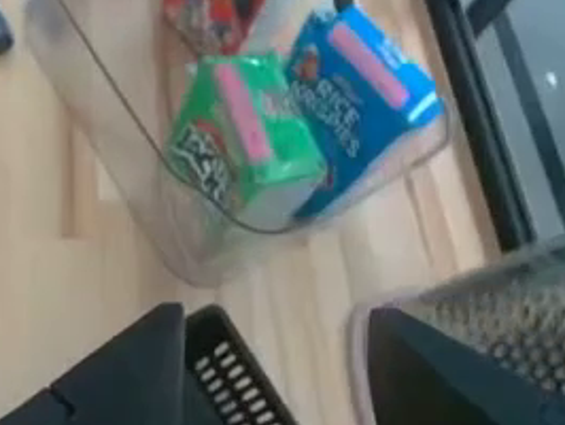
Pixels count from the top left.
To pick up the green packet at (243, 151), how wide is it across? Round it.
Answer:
8cm.
